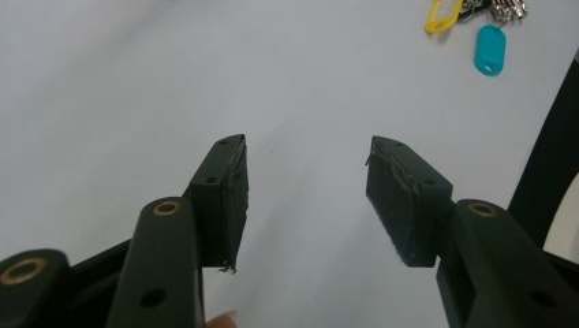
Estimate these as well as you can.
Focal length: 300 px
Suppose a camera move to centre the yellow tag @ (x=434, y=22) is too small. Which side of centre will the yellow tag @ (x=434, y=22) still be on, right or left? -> right
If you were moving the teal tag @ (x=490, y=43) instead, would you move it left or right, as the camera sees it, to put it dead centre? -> left
